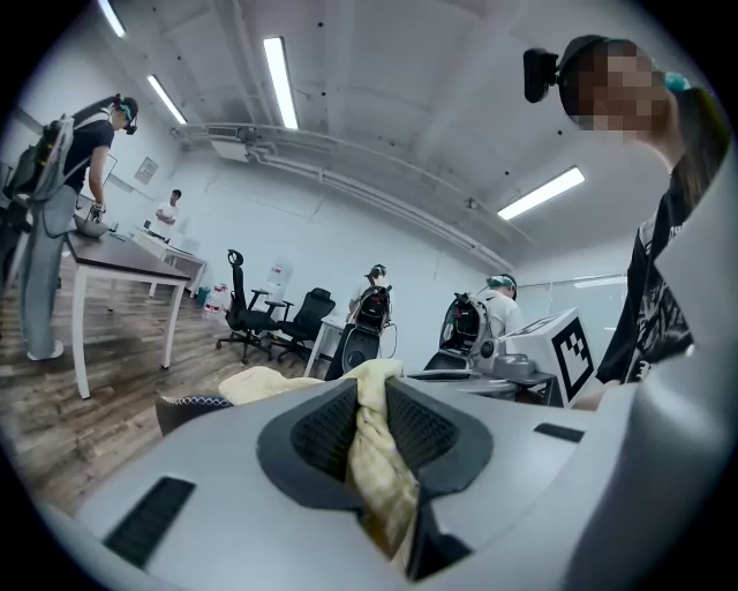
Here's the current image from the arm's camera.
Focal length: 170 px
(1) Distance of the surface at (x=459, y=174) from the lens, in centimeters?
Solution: Looks like 241.4 centimeters.
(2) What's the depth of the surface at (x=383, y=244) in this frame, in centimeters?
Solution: I'd estimate 289.8 centimeters.
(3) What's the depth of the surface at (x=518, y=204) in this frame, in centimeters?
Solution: That's 155.7 centimeters.
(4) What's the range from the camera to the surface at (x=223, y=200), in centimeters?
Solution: 251.0 centimeters from the camera.
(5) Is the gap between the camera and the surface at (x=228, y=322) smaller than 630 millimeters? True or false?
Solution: false
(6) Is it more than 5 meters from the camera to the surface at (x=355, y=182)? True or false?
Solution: false
